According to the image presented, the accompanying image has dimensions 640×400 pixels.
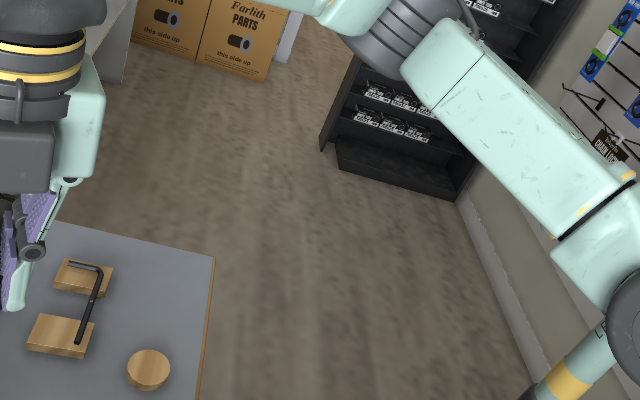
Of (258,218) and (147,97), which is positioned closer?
(258,218)

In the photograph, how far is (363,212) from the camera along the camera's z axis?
2.348 metres

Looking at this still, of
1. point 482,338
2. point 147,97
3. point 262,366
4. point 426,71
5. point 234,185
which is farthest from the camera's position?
point 147,97

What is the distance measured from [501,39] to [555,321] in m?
1.257

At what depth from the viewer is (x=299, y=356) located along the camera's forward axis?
5.314 feet

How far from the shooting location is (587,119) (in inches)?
77.57

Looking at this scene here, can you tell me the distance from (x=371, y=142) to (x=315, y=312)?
1.185m

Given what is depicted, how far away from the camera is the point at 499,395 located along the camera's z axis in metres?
1.794

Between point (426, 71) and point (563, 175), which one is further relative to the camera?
point (426, 71)

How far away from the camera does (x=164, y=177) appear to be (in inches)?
80.39

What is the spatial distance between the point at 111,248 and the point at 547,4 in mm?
2270

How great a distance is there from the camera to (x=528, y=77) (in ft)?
7.701

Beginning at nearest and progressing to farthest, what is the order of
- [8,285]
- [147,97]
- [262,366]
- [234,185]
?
[8,285], [262,366], [234,185], [147,97]

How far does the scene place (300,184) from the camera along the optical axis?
7.676 feet

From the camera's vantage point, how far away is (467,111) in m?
0.479

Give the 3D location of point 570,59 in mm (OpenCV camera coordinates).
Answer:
(964, -541, 2178)

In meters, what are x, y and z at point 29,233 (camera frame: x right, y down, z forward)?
(-0.171, 0.020, 0.333)

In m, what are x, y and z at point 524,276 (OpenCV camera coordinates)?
(0.760, 0.284, 2.103)

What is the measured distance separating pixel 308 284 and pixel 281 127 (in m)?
1.021

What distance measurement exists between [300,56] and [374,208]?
1.467 meters

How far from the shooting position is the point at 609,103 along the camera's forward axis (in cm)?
188.8

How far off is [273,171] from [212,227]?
500mm

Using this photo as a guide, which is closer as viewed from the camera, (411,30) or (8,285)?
(8,285)
